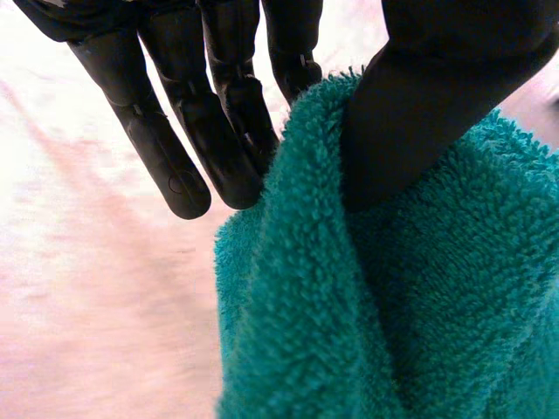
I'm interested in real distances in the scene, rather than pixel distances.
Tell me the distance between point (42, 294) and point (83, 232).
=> 10.5 centimeters
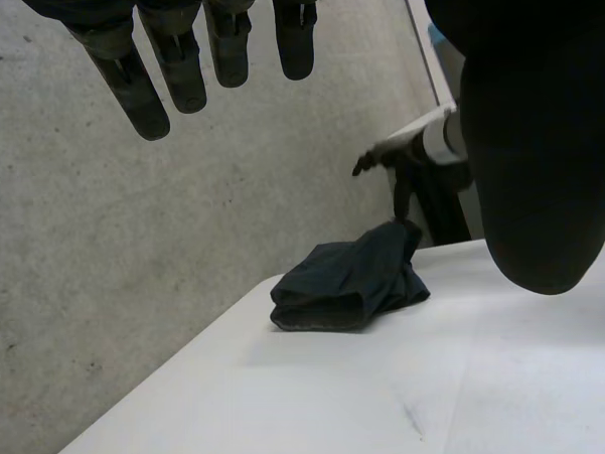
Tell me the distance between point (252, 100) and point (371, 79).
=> 88.9 centimeters
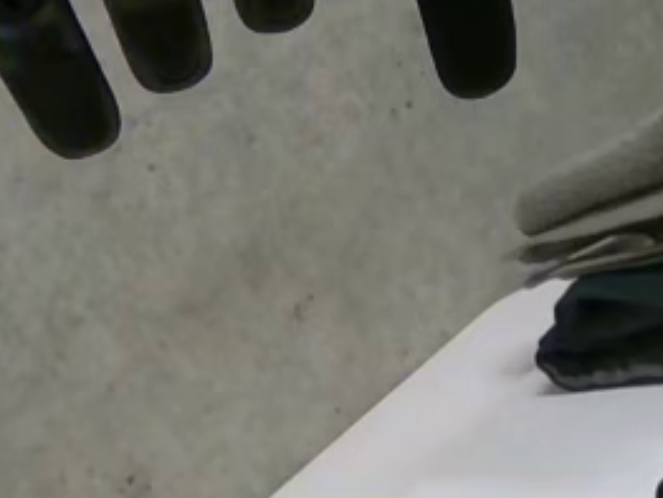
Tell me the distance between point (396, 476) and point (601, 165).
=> 25.0 centimeters
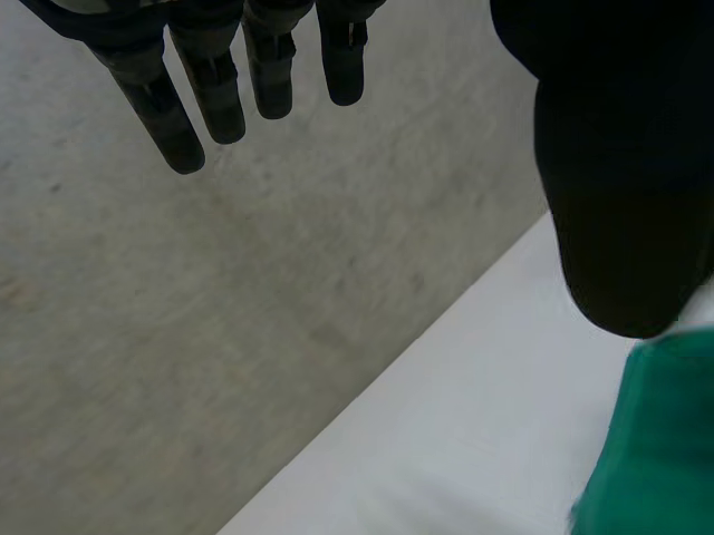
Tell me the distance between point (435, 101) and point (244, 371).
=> 58.1 centimeters
